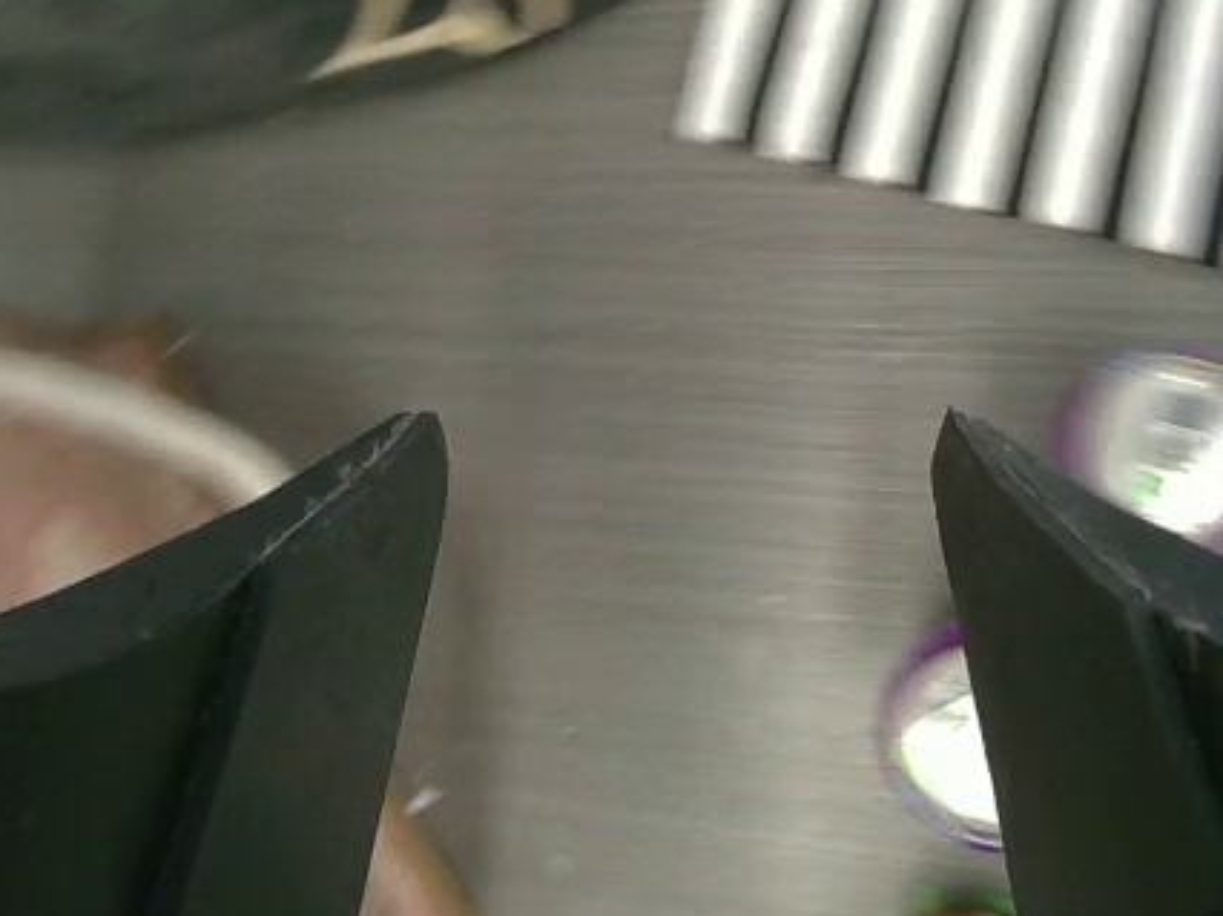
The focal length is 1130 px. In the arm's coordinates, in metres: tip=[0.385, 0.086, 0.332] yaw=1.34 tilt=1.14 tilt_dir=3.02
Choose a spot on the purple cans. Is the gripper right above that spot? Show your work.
Purple cans: pixel (1178, 440)
Spot straight below the gripper: (867, 543)
Error right in the picture ≈ 0.099 m
Error up in the picture ≈ 0.023 m
Picture right, in the arm's axes = (cos(yaw), sin(yaw)) = (cos(1.34), sin(1.34)) = (0.229, 0.973)
Picture up, in the arm's axes = (-sin(yaw), cos(yaw)) = (-0.973, 0.229)
Move = error right × picture right + error up × picture up = 0.099 × (0.229, 0.973) + 0.023 × (-0.973, 0.229) = (0.000, 0.102) m
Goal = tip + move = (0.385, 0.086) + (0.000, 0.102) = (0.385, 0.188) m
Distance to move = √(0.000² + 0.102²) = 0.102 m
Lined up (within 0.02 m)? 0.102 ≥ 0.02, so no
